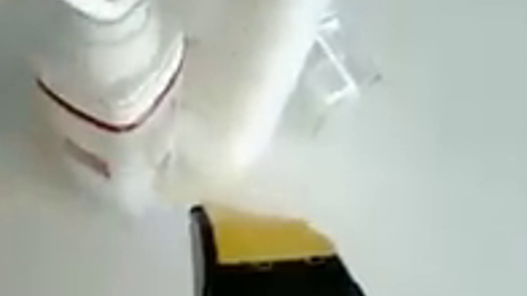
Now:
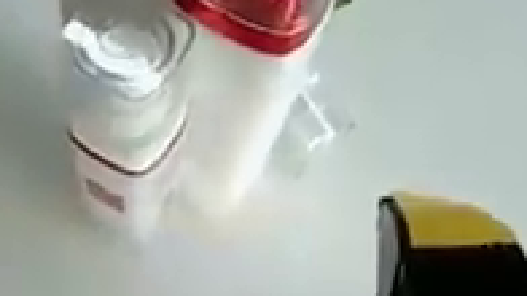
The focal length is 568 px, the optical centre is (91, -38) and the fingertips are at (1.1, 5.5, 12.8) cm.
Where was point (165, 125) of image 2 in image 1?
[154, 66]
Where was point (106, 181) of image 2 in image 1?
[86, 140]
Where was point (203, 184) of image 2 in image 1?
[204, 142]
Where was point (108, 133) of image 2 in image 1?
[83, 78]
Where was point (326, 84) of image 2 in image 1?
[346, 31]
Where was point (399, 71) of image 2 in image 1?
[427, 19]
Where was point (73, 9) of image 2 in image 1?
out of view
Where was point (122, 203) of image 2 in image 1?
[107, 167]
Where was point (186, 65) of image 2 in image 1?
out of view
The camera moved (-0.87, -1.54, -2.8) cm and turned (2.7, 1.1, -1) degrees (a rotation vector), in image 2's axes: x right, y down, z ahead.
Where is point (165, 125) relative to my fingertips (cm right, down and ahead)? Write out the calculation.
In image 1: (154, 66)
Lens distortion: too large to triangulate
Estimated depth ≈ 13.8 cm
Right of the camera ≈ 1.9 cm
Down from the camera ≈ 4.1 cm
From the fingertips = (right, down, depth) - fingertips = (1.9, 4.1, 13.8) - (1.1, 5.5, 12.8) = (0.8, -1.4, 1.0) cm
Between the fingers? maybe
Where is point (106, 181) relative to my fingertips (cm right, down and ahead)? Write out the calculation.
In image 1: (86, 140)
Lens distortion: noticeable, but triangulation still works here
Without the rotation = (86, 140) rotated by (-2.7, -1.1, 1) degrees = (72, 170)
Parallax in x = 72 - 106 = -34 px
Pixels from centre = 72 - 91 = -19 px
Depth = (focal length * move right - pixels from centre * move ahead) / parallax = (568 * (-0.87) - (-19) * (-2.8)) / (-34) = (-494.16 - 53.2) / (-34) = -547.36 / (-34) = 16.1 cm
Right of the camera ≈ 0.4 cm
Down from the camera ≈ 6.6 cm
From the fingertips = (right, down, depth) - fingertips = (0.4, 6.6, 16.1) - (1.1, 5.5, 12.8) = (-0.7, 1.1, 3.3) cm
Between the fingers? no
